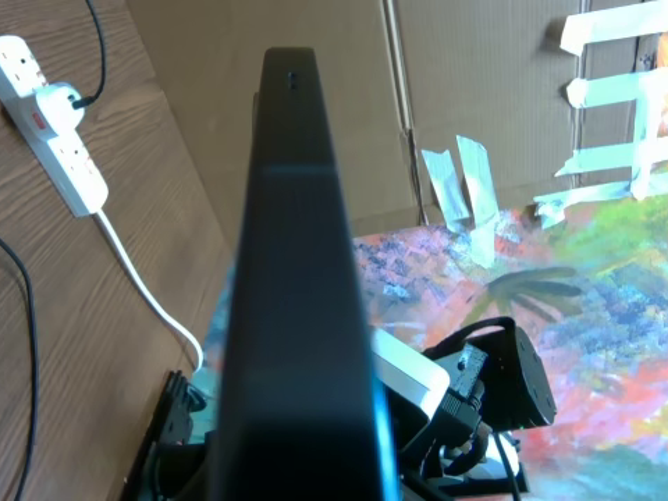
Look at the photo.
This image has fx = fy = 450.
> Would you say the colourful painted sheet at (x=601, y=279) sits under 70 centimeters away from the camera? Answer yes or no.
no
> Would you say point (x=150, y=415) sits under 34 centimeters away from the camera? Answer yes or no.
no
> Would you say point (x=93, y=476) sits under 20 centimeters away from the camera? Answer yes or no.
no
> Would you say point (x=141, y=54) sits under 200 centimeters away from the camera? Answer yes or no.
yes
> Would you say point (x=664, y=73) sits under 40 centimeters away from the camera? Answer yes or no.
no
